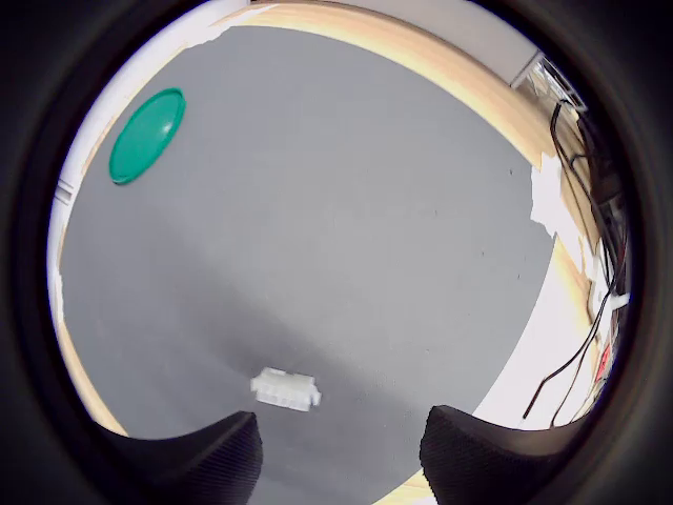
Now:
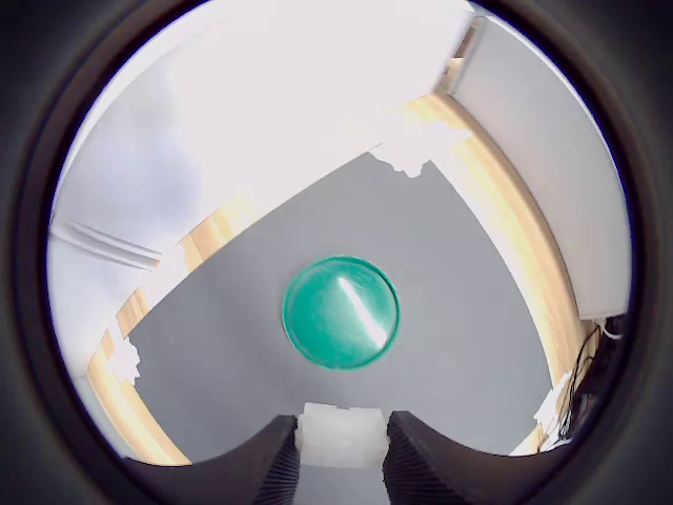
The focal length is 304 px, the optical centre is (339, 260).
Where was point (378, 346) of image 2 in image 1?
[166, 137]
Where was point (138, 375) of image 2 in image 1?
[62, 302]
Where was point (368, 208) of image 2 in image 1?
[177, 70]
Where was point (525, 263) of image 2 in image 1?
[356, 34]
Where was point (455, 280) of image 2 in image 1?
[251, 62]
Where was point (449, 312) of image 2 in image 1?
[245, 81]
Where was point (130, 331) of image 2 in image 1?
[59, 264]
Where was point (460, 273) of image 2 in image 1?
[256, 56]
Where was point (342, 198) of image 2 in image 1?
[162, 77]
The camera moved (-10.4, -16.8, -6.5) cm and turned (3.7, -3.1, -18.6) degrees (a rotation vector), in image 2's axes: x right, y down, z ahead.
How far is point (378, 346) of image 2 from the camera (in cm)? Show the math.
Same point in image 1: (166, 137)
Lens distortion: too large to triangulate
Depth ≈ 21.7 cm
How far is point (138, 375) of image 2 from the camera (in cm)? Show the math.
Same point in image 1: (62, 302)
Lens distortion: too large to triangulate
Depth ≈ 20.1 cm
